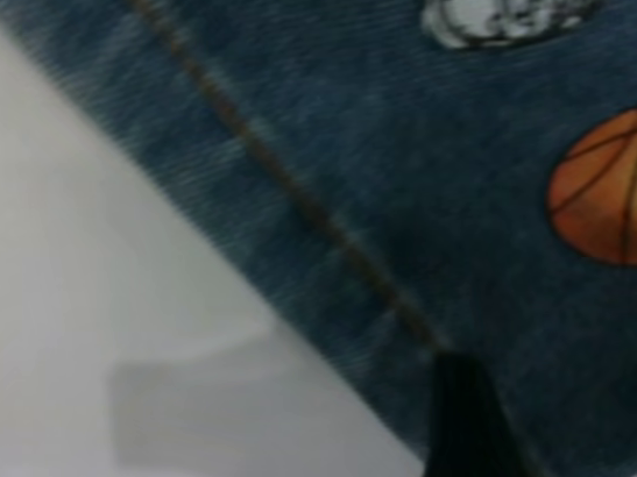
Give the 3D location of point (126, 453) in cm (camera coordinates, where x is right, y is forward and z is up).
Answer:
(-3.5, 13.0, -3.9)

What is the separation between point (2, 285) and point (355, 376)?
60mm

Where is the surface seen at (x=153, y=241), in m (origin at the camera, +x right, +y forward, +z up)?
(-0.027, 0.118, 0.000)

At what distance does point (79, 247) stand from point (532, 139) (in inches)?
2.89

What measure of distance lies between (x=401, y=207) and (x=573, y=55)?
33 millimetres

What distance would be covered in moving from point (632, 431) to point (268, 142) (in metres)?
0.075

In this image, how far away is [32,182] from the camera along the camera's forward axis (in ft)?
0.373

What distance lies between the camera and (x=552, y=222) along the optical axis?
10.9 centimetres

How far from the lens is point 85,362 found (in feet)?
0.407

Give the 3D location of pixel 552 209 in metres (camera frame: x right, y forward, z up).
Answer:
(0.036, 0.108, 0.004)

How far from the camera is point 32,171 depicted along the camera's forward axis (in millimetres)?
113

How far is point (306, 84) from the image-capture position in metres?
0.105

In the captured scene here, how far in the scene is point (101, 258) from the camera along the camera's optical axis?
11.8 centimetres

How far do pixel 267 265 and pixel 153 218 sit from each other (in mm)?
21

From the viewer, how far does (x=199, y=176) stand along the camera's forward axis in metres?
0.108

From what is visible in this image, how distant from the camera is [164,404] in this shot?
127 mm

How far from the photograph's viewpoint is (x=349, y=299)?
113 mm

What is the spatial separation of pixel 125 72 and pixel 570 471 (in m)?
0.093
